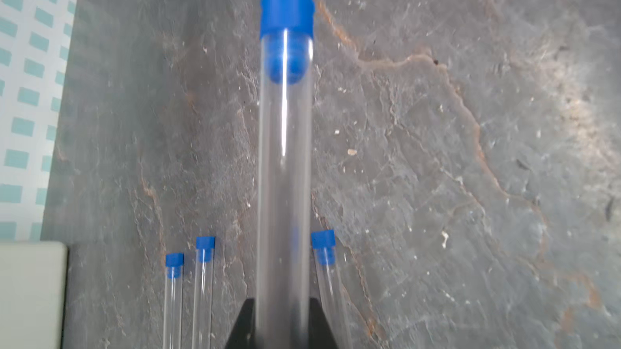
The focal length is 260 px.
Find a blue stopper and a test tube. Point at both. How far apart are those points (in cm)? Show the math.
Blue stopper: at (288, 5), depth ≈ 7.1 cm
Test tube: at (274, 340), depth ≈ 6.5 cm
Gap in the image plane ≈ 8.1 cm
Depth gap = 7.1 - 6.5 = 0.6 cm
Total distance = sqrt(gap in the image plane^2 + depth gap^2) = sqrt(8.1^2 + 0.6^2) = 8.1 cm
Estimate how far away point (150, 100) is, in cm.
34.4
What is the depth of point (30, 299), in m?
0.324
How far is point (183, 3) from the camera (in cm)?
34.9
